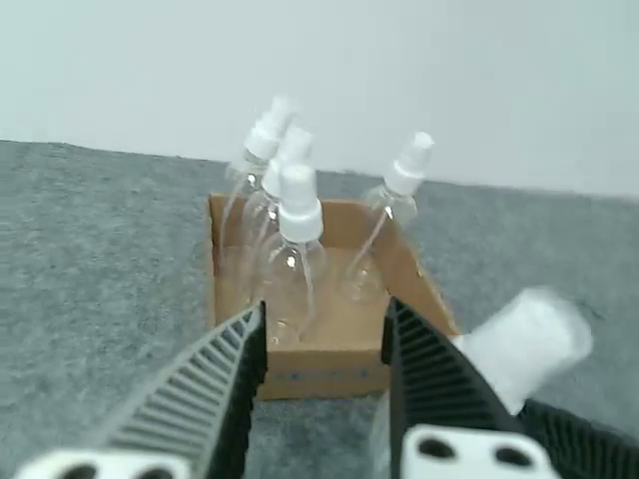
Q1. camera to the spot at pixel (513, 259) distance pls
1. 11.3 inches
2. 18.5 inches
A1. 2. 18.5 inches

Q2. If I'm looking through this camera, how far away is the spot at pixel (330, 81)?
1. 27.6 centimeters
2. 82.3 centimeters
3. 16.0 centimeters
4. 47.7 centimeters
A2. 4. 47.7 centimeters

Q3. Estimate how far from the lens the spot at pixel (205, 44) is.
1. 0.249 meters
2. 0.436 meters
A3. 2. 0.436 meters

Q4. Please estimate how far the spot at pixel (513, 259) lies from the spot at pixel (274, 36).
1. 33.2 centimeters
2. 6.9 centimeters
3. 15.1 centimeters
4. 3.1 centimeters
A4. 1. 33.2 centimeters

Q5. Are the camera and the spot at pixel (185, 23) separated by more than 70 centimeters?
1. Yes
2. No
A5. 2. No

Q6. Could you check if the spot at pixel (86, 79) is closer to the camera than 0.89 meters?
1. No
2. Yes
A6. 2. Yes

